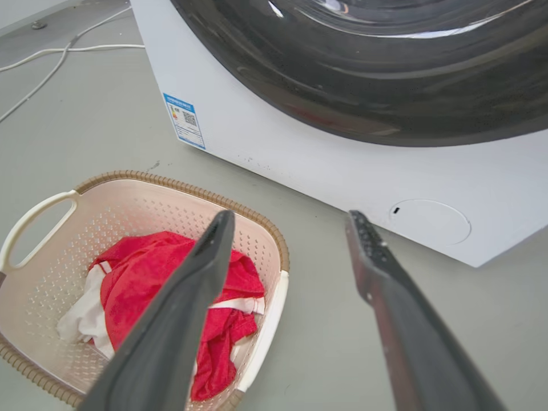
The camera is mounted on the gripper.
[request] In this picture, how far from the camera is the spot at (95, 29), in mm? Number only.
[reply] 979
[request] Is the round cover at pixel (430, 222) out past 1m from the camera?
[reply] No.
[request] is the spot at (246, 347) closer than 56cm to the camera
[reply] Yes.
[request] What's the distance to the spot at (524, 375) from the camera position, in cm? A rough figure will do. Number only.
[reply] 39
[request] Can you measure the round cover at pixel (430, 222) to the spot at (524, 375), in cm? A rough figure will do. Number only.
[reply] 27
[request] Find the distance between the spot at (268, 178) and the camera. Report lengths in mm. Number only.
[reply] 551
